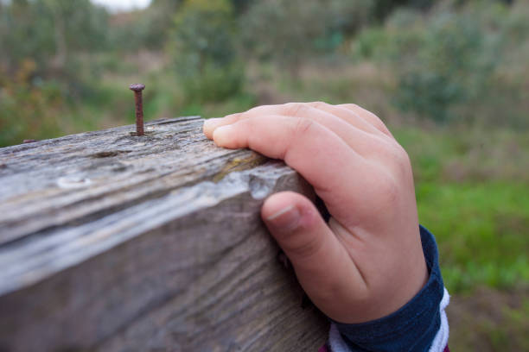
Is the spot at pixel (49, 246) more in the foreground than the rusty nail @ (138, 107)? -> yes
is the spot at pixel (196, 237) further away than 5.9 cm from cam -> yes
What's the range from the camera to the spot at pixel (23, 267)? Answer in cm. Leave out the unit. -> 7.5
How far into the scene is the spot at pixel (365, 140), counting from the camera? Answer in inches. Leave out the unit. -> 5.2
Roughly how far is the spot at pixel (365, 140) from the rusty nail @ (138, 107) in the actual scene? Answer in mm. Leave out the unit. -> 72
